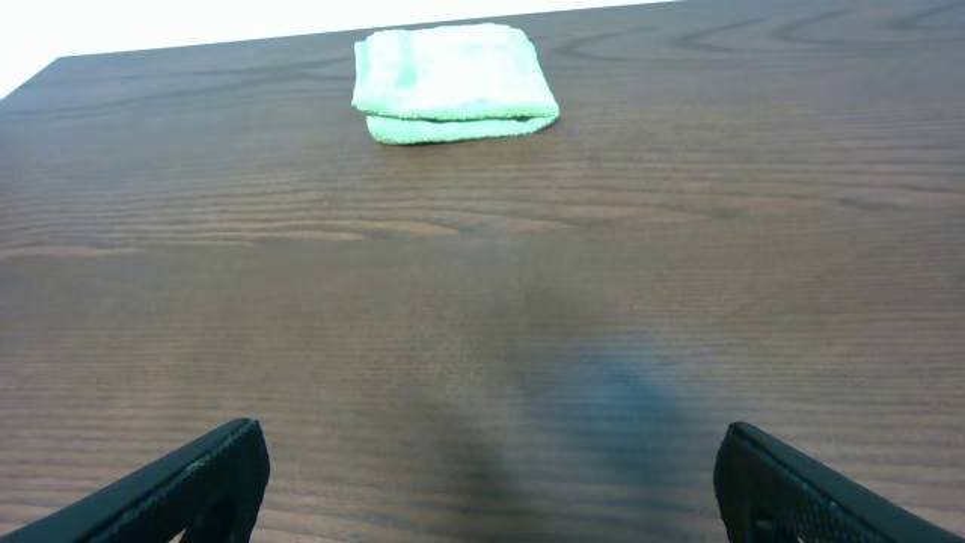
Tell me the along-axis distance from the gripper's tips to the green cloth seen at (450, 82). Measure in mm. No need to be exact.
About 332 mm along the axis.

The green cloth sits on which side of the fingers, left or right?
It's left for the green cloth.

How far above or below the gripper's pointing line does the green cloth sit in the in-hand camera? Measure in mm. No need to be exact.
38 mm up relative to the gripper axis.

